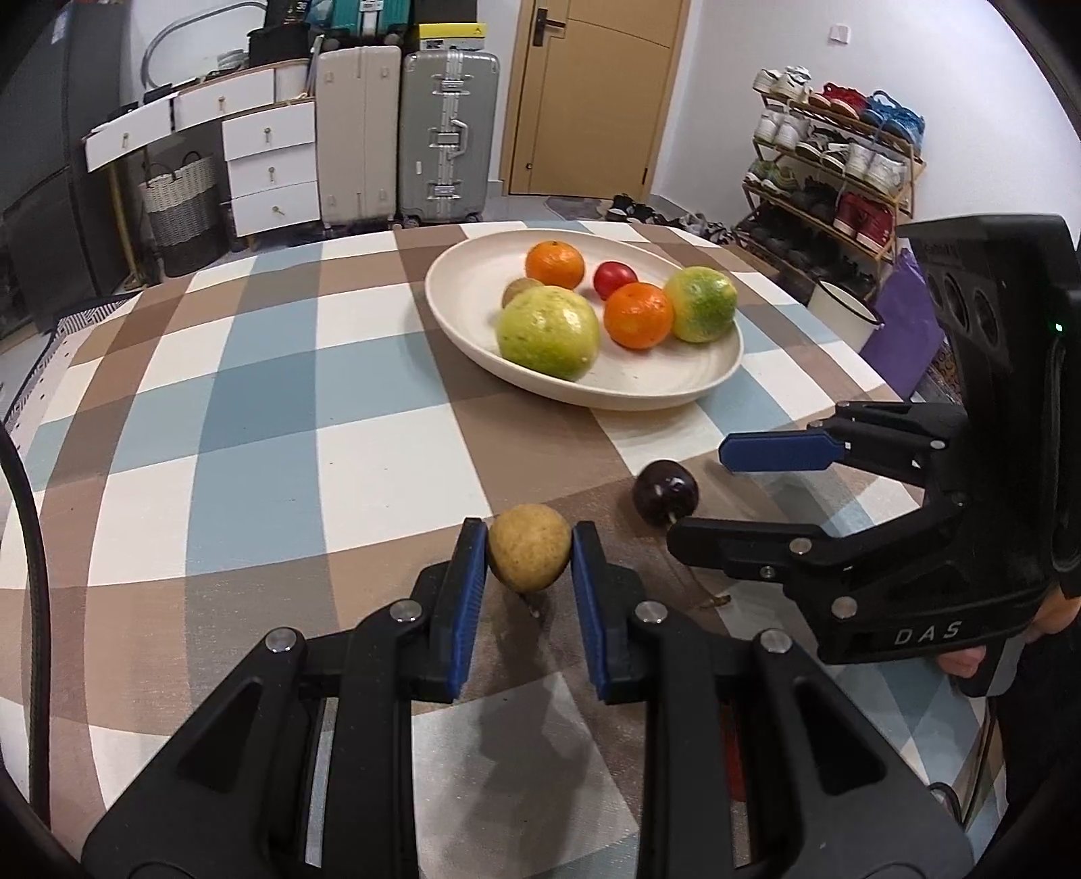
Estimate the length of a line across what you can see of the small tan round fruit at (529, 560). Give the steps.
True span ≈ 2.5 cm
Endpoints: (529, 504), (529, 592)
Span in pixels = 592 − 504 = 88 px
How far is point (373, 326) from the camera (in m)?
0.236
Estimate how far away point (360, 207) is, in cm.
131.4
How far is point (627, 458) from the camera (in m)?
0.188
